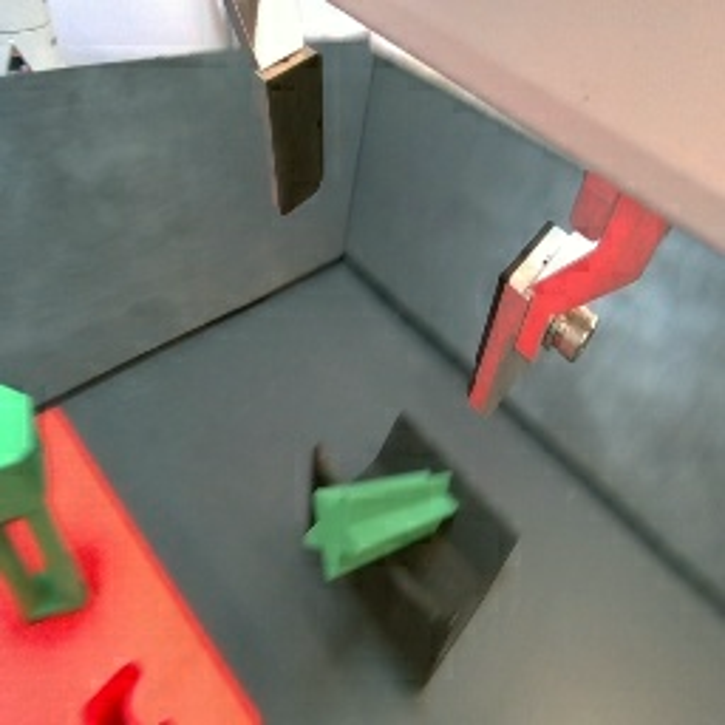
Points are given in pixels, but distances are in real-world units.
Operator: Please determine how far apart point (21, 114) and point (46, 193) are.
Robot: About 0.052 meters.
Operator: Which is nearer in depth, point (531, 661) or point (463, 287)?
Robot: Point (531, 661) is the nearer one.
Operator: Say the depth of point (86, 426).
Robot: Around 0.377 meters.
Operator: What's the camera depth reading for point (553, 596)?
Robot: About 0.343 meters from the camera.
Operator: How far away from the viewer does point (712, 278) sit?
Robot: Roughly 0.395 meters.
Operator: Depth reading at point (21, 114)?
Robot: Depth: 0.377 meters.
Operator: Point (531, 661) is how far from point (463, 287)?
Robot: They're about 0.288 meters apart.
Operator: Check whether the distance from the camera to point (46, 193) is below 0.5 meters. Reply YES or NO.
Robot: YES
